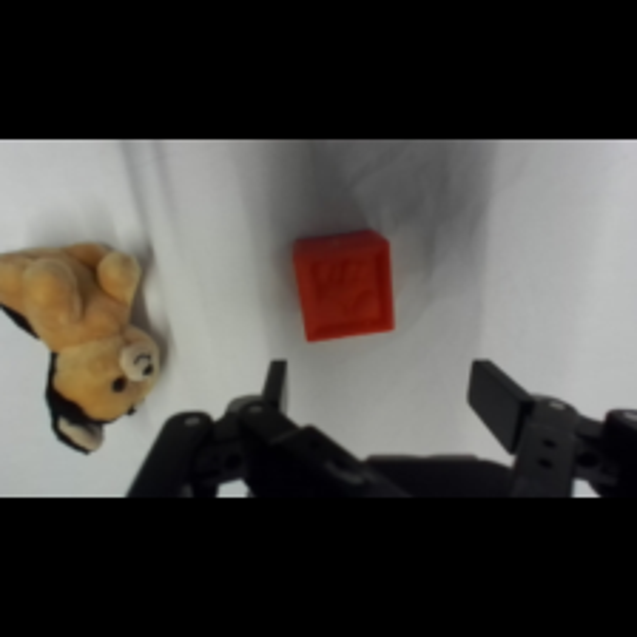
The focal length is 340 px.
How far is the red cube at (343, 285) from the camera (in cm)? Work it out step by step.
Actual size ≈ 5.3 cm
Endpoints: (299, 291), (390, 279)
Size in pixels = √((390 − 299)² + (291 − 279)²) = 92 px
Distance = focal length × actual size / size in pixels = 340 × 5.3 / 92 = 19.6 cm
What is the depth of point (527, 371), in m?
0.276
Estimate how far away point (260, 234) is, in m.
0.238
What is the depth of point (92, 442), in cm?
22.4
